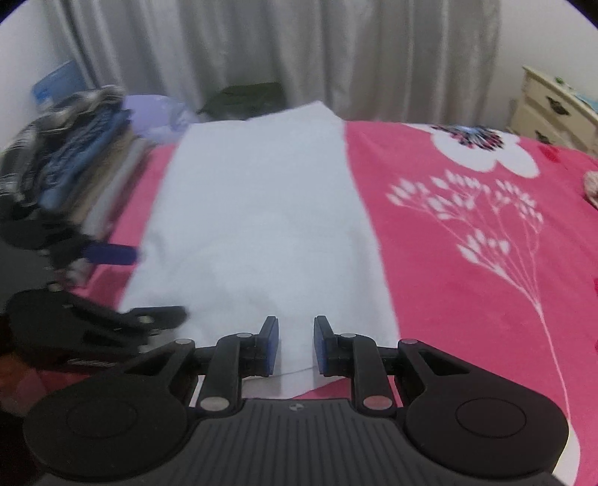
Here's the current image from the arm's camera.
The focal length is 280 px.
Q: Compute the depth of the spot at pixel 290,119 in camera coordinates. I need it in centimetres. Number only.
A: 31.7
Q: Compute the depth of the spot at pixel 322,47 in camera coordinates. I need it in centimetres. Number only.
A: 91.8
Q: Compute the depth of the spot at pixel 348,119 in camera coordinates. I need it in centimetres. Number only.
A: 117.0
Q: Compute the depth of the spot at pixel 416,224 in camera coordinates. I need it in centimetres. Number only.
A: 24.7
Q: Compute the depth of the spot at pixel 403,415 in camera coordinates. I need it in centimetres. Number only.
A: 5.4
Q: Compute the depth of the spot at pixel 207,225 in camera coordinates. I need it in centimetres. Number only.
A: 23.9
